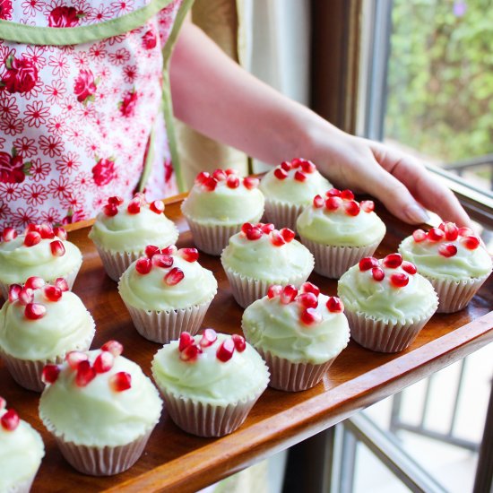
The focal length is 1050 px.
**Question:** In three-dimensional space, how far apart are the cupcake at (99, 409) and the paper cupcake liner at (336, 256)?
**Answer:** 0.252 metres

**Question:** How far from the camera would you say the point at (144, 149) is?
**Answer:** 0.896 metres

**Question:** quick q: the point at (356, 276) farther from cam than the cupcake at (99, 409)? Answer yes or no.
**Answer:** yes

